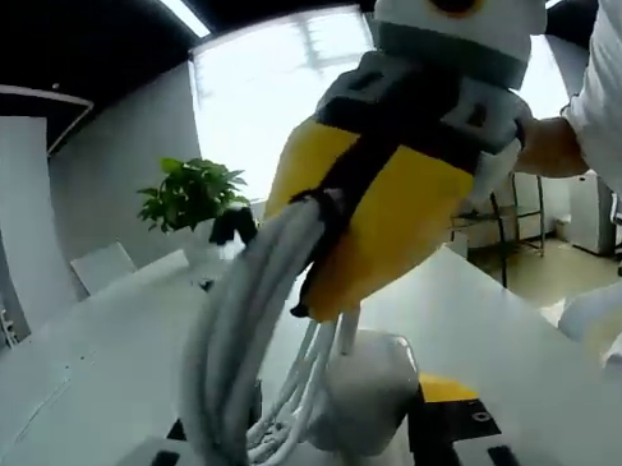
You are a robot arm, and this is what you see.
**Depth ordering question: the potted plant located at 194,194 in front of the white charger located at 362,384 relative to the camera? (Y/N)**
N

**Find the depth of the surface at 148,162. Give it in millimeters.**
approximately 2253 mm

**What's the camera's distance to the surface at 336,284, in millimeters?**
approximately 62 mm

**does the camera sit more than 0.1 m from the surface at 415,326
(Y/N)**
Y

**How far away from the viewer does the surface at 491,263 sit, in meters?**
approximately 1.961 m

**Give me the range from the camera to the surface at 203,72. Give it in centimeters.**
approximately 215.4 cm

